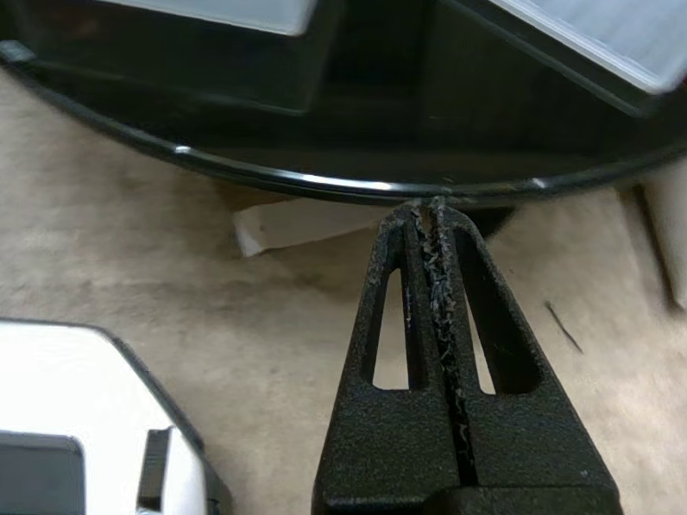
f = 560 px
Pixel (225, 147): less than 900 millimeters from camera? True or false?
true
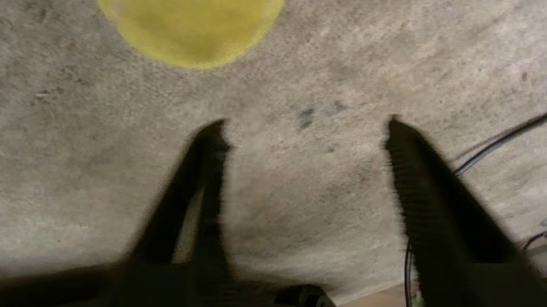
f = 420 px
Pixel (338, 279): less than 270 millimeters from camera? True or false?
false
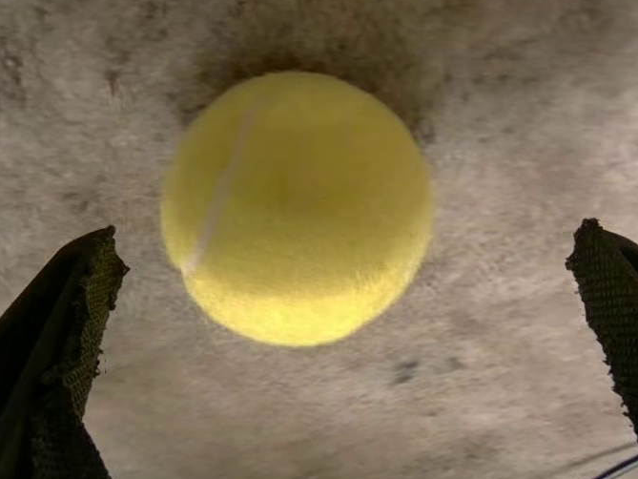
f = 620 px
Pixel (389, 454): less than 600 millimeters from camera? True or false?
true
